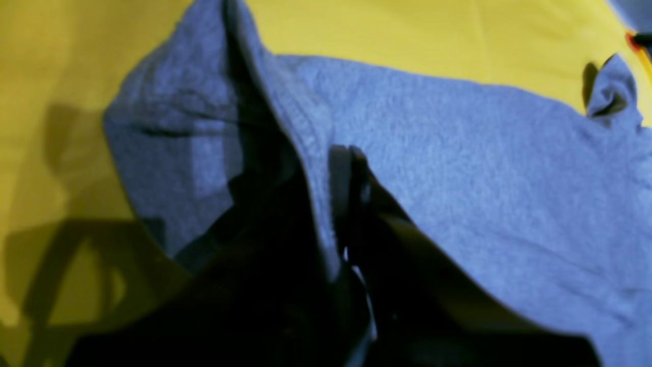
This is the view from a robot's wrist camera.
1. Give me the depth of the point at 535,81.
~9.7 inches
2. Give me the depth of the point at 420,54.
~7.4 inches
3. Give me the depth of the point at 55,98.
~3.8 inches
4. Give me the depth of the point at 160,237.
~4.0 inches
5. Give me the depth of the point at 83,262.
~3.8 inches
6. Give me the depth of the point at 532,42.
~10.2 inches
